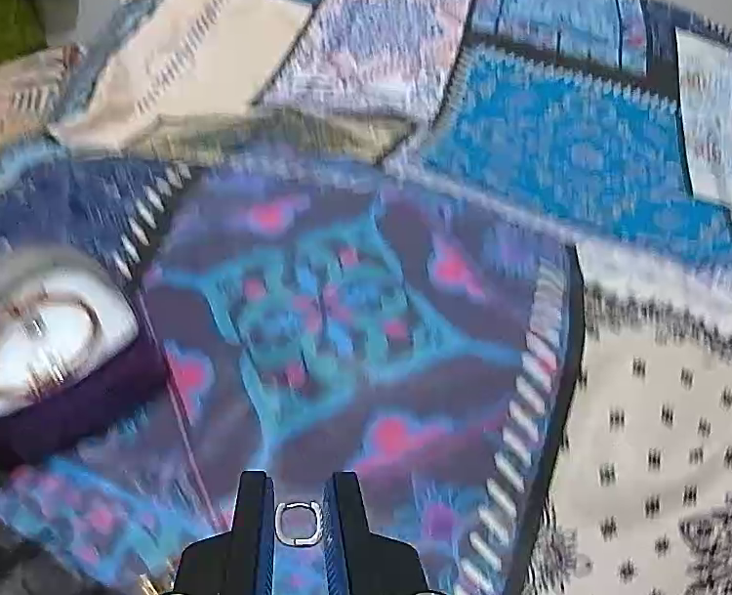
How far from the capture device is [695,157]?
0.488 m

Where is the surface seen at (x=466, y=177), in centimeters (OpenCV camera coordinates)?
(6.8, -8.1, 40.0)

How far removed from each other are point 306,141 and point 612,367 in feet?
0.808

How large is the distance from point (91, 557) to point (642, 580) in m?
0.199

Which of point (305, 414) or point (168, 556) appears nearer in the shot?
point (168, 556)

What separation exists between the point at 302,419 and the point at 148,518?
2.74 inches

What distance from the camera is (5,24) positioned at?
137.2cm

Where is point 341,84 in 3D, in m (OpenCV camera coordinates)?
(-0.020, -0.203, 0.551)

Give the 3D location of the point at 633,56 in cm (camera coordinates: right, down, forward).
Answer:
(28.7, -25.5, 55.6)

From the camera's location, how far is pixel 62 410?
20.9 centimetres

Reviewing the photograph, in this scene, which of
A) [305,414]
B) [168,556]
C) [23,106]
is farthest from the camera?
[23,106]

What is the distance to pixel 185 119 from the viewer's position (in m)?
0.518

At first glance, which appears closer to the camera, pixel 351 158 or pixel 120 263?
pixel 120 263

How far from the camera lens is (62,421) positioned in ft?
0.692

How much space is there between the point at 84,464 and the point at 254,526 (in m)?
0.153

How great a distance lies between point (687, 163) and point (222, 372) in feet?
1.487

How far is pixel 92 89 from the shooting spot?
52.4 cm

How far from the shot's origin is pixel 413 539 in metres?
0.203

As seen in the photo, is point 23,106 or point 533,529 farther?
point 23,106

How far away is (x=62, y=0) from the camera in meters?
1.484

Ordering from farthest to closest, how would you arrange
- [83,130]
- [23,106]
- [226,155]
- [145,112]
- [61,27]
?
1. [61,27]
2. [23,106]
3. [145,112]
4. [83,130]
5. [226,155]

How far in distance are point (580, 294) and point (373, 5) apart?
0.483m

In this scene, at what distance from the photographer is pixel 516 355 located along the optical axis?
23.2cm
